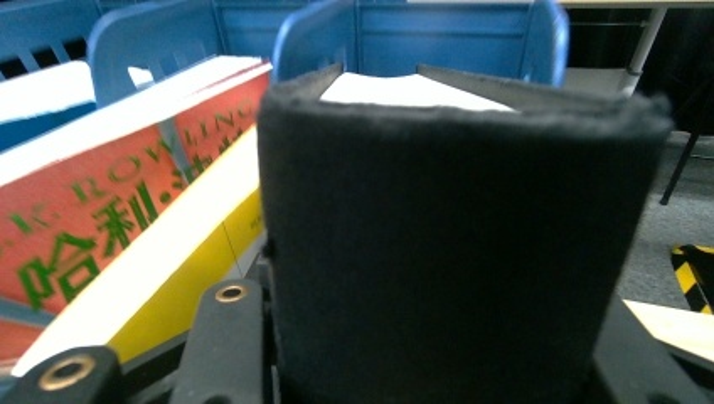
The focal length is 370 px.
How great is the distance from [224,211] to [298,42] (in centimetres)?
6.1

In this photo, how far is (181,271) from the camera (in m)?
0.104

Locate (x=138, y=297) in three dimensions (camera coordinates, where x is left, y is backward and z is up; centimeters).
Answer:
(5.7, -9.5, -2.5)

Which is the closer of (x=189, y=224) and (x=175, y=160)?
(x=189, y=224)

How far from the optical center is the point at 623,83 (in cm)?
154.0

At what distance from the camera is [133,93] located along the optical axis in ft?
0.529

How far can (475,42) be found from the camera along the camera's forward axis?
173 mm

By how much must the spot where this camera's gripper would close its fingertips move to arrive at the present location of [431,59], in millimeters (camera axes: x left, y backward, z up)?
(-30, -73, 79)

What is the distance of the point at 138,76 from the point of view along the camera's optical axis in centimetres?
16.7

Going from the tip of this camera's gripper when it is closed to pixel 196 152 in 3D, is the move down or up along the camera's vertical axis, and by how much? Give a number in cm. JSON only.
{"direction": "up", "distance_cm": 2.8}

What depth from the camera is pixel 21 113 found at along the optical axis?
14.9cm

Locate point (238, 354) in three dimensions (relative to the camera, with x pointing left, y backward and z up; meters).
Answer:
(0.020, -0.061, -0.026)

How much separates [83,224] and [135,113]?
0.047m

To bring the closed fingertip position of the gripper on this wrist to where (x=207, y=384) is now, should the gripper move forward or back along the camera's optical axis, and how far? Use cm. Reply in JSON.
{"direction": "back", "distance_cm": 5.7}

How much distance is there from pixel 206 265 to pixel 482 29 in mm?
155

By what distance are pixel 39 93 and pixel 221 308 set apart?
0.549 feet

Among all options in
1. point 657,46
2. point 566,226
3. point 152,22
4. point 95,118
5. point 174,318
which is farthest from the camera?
point 657,46

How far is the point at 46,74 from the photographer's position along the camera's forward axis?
7.34 inches

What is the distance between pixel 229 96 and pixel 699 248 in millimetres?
1601

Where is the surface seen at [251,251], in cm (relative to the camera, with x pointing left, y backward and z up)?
(3.7, -13.1, -1.8)

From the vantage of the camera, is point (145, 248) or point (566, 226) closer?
point (566, 226)

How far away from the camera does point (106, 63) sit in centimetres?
14.7

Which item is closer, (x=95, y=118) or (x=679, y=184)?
(x=95, y=118)

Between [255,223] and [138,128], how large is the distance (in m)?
0.056

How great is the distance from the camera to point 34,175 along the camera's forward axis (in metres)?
0.113

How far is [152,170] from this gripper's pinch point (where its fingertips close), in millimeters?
96

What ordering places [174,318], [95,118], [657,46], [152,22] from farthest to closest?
[657,46] > [152,22] > [95,118] > [174,318]
